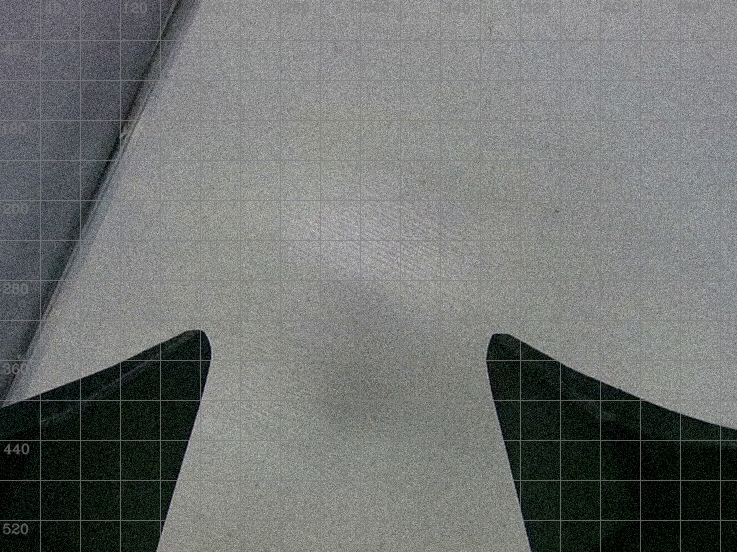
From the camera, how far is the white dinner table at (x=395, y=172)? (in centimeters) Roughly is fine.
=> 33 cm
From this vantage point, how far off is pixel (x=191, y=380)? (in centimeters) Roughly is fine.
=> 13 cm
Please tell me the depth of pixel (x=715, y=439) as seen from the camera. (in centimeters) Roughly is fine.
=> 6 cm
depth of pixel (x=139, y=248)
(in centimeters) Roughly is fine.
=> 33 cm
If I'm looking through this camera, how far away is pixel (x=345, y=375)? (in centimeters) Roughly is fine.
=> 33 cm
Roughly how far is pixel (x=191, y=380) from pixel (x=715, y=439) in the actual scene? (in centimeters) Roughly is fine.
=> 12 cm
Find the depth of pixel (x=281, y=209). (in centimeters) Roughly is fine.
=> 33 cm
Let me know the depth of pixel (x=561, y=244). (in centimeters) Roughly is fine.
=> 33 cm
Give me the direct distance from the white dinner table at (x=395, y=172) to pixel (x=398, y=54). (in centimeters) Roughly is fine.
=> 8 cm
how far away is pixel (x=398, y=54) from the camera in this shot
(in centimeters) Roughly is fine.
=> 33 cm
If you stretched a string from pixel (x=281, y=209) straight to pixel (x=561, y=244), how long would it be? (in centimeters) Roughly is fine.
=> 20 cm
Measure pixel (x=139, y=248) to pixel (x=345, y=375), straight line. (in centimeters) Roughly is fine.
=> 17 cm
